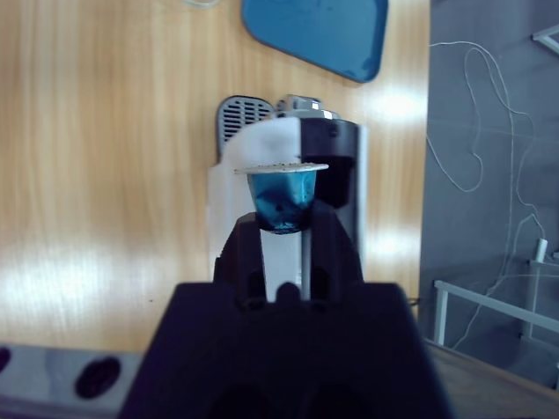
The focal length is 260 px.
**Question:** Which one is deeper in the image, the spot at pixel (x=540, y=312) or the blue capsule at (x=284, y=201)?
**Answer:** spot at pixel (x=540, y=312)

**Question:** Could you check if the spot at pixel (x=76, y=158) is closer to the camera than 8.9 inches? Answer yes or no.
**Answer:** no

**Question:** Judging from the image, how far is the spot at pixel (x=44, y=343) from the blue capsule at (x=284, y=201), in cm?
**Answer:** 36.3

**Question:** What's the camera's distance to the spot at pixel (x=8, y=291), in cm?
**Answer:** 27.8

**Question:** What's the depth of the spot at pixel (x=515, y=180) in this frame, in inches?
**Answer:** 78.9

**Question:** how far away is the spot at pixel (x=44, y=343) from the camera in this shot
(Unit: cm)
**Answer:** 29.2

